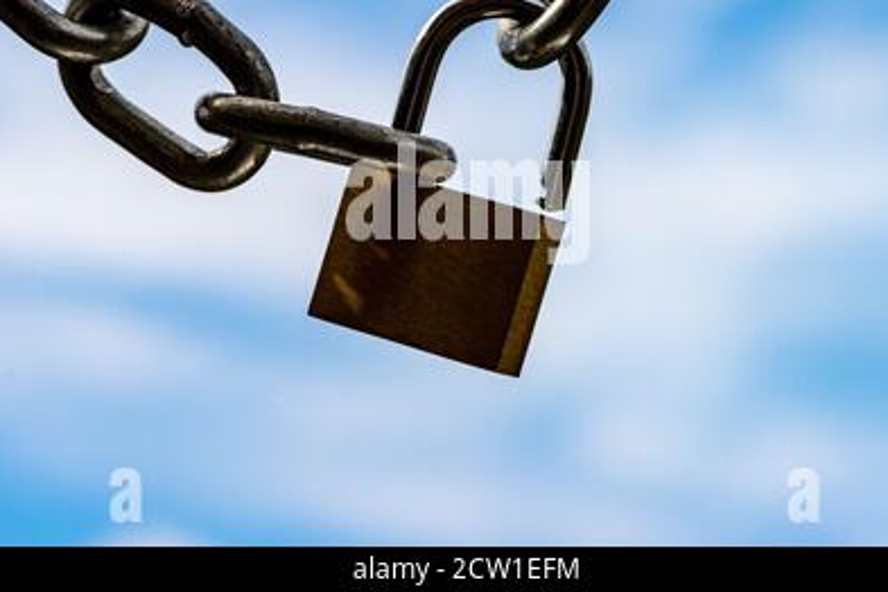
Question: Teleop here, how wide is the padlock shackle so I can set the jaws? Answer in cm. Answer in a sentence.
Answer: Width-wise, the padlock shackle comes in at 3.3 cm.

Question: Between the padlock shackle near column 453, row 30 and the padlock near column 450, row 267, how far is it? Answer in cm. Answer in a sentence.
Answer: The segment joining the padlock near column 450, row 267 and the padlock shackle near column 453, row 30 has a length of 5.4 cm.

